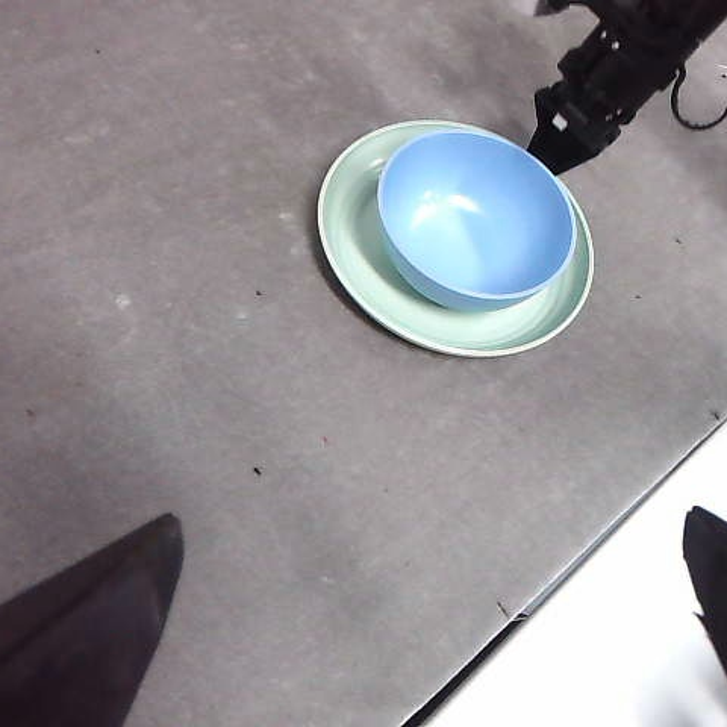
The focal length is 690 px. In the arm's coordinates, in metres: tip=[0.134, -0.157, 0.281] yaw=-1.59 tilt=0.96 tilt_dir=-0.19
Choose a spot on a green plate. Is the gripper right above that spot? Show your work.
Green plate: pixel (352, 230)
Spot straight below the gripper: (316, 717)
Offset right in the image ~ -0.003 m
Offset up in the image ~ 0.301 m
Image right, in the arm's axes = (cos(yaw), sin(yaw)) = (cos(-1.59), sin(-1.59)) = (-0.019, -1.000)
Image up, in the arm's axes = (-sin(yaw), cos(yaw)) = (1.000, -0.019)
Move = offset right * image right + offset up * image up = -0.003 * (-0.019, -1.000) + 0.301 * (1.000, -0.019) = (0.301, -0.003) m
New position = tip + move = (0.134, -0.157) + (0.301, -0.003) = (0.435, -0.160) m
Distance to move = sqrt(0.301**2 + (-0.003)**2) = 0.301 m
Lined up (within 0.02 m)? 0.301 >= 0.02, so no
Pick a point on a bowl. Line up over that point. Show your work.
Bowl: pixel (479, 220)
Spot straight below the gripper: (316, 717)
Offset right in the image ~ 0.090 m
Offset up in the image ~ 0.330 m
Image right, in the arm's axes = (cos(yaw), sin(yaw)) = (cos(-1.59), sin(-1.59)) = (-0.019, -1.000)
Image up, in the arm's axes = (-sin(yaw), cos(yaw)) = (1.000, -0.019)
Move = offset right * image right + offset up * image up = 0.090 * (-0.019, -1.000) + 0.330 * (1.000, -0.019) = (0.328, -0.096) m
New position = tip + move = (0.134, -0.157) + (0.328, -0.096) = (0.462, -0.253) m
Distance to move = sqrt(0.328**2 + (-0.096)**2) = 0.342 m
Lined up to begin with (within 0.02 m)? 0.342 >= 0.02, so no
